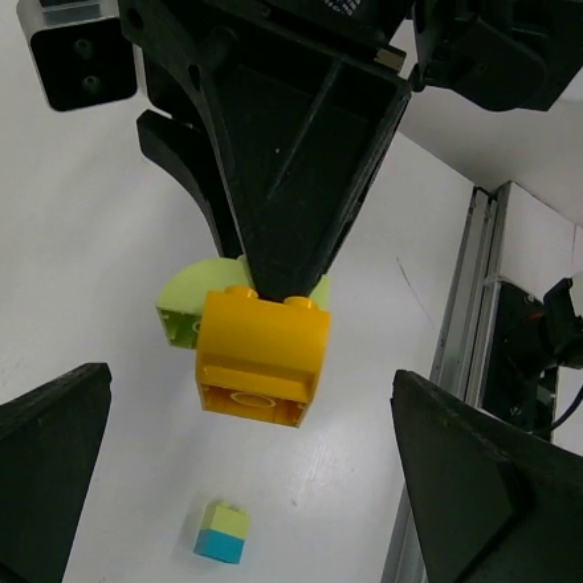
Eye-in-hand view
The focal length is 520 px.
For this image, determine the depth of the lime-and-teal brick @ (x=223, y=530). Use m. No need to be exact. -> 0.42 m
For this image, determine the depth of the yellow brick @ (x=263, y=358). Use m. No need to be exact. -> 0.13 m
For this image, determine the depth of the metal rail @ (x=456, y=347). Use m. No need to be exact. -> 0.64 m
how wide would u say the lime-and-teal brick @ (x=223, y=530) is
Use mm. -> 39 mm
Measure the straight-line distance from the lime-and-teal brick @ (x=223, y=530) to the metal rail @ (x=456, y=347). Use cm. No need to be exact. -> 37 cm
